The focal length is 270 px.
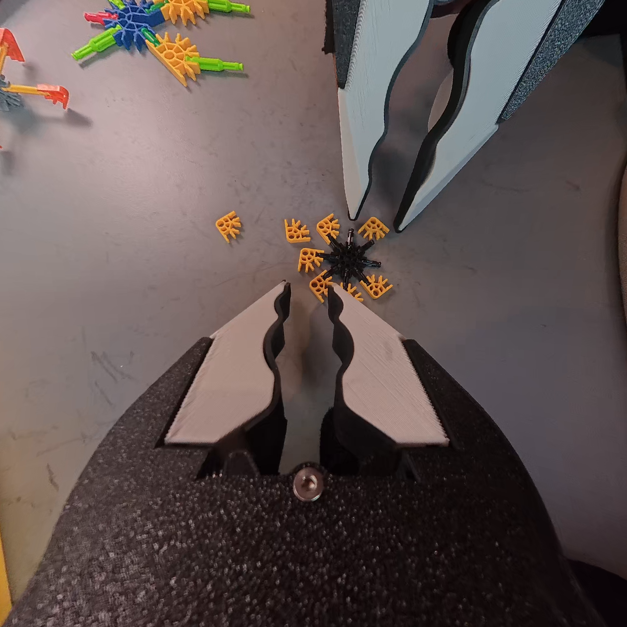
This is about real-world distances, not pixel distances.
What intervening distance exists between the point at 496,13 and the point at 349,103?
0.06 m

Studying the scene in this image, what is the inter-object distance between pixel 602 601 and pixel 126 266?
303 millimetres

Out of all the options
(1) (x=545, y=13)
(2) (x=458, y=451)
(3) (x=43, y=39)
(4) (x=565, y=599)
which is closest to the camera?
(4) (x=565, y=599)

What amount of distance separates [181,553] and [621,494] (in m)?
0.24

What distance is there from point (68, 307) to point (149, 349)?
0.168 ft

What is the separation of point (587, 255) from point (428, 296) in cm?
11.8

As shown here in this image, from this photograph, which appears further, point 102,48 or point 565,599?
point 102,48

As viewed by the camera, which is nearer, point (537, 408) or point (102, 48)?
point (537, 408)

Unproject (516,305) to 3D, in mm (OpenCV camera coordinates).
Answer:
(130, -5, 170)

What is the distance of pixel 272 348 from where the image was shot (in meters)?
0.09

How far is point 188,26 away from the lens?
18.9cm

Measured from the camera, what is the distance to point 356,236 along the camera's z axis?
0.17m

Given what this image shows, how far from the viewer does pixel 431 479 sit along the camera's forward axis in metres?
0.06

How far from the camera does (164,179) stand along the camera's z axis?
0.550 feet

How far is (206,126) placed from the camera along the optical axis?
17.7 centimetres

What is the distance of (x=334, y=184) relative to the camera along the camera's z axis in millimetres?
176

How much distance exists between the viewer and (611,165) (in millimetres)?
195

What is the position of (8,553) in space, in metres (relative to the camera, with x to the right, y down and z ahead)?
(-0.145, 0.114, 0.126)

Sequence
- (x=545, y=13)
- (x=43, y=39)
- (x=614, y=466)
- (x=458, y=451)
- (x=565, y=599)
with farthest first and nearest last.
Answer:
(x=43, y=39), (x=614, y=466), (x=545, y=13), (x=458, y=451), (x=565, y=599)

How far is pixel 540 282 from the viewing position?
174 millimetres

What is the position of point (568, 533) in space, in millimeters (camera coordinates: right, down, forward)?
(141, 121, 147)

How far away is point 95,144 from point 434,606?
251 mm

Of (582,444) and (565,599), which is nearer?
(565,599)
